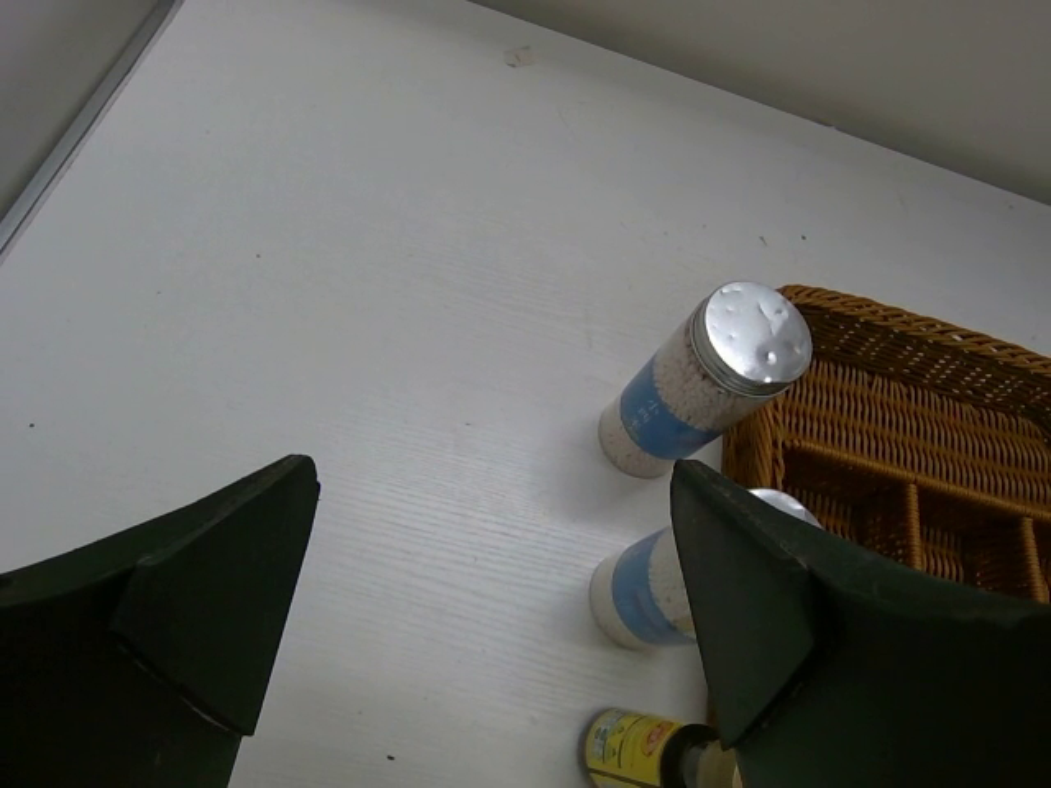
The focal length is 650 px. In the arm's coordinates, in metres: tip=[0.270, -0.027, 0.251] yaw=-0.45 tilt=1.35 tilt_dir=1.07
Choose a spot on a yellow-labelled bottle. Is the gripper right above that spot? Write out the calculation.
Yellow-labelled bottle: at (633, 746)
Going straight down, the gripper lands at: (399, 614)
Error right in the image ≈ 0.105 m
Error up in the image ≈ -0.064 m
Image right, in the arm's axes = (cos(yaw), sin(yaw)) = (cos(-0.45), sin(-0.45)) = (0.900, -0.435)
Image up, in the arm's axes = (-sin(yaw), cos(yaw)) = (0.435, 0.900)
Move = error right × image right + error up × image up = 0.105 × (0.900, -0.435) + (-0.064) × (0.435, 0.900) = (0.067, -0.103) m
Target = tip + move = (0.270, -0.027) + (0.067, -0.103) = (0.337, -0.130) m
Length of the move = √(0.067² + (-0.103)²) = 0.123 m
Lined up (within 0.02 m)? 0.123 ≥ 0.02, so no
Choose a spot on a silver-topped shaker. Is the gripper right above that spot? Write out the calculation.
Silver-topped shaker: at (706, 378)
Going straight down, the gripper lands at: (399, 614)
Error right in the image ≈ 0.124 m
Error up in the image ≈ 0.093 m
Image right, in the arm's axes = (cos(yaw), sin(yaw)) = (cos(-0.45), sin(-0.45)) = (0.900, -0.435)
Image up, in the arm's axes = (-sin(yaw), cos(yaw)) = (0.435, 0.900)
Move = error right × image right + error up × image up = 0.124 × (0.900, -0.435) + 0.093 × (0.435, 0.900) = (0.152, 0.030) m
Target = tip + move = (0.270, -0.027) + (0.152, 0.030) = (0.422, 0.003) m
Length of the move = √(0.152² + 0.030²) = 0.155 m
Lined up (within 0.02 m)? 0.155 ≥ 0.02, so no
